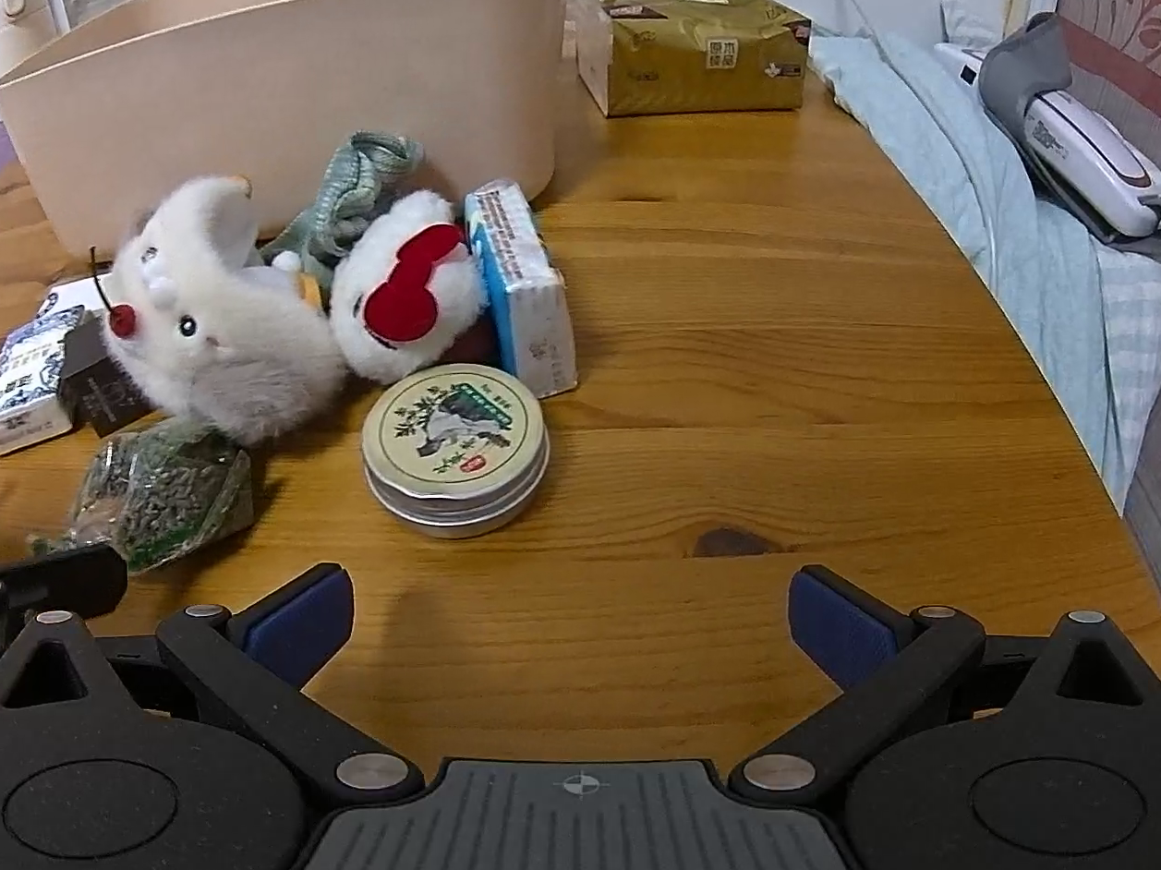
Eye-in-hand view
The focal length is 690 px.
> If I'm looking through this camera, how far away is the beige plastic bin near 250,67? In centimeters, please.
22.5 centimeters or so.
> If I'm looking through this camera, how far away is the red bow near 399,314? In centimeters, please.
19.0 centimeters or so.
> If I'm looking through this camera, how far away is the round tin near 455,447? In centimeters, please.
18.8 centimeters or so.
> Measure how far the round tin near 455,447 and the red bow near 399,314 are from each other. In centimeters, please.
4.1 centimeters
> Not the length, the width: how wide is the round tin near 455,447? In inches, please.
I'd estimate 2.0 inches.
